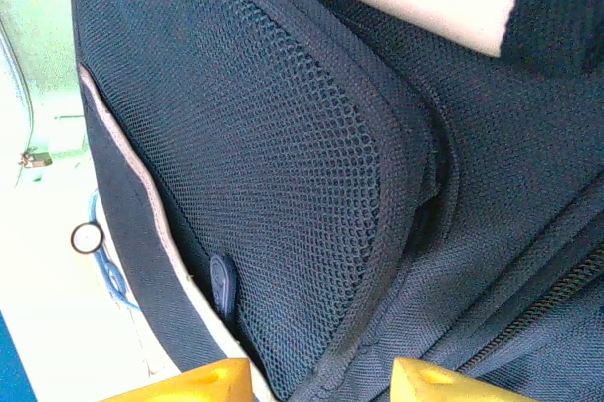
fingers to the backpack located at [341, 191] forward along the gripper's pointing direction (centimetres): 3.4
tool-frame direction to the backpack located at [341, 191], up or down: up
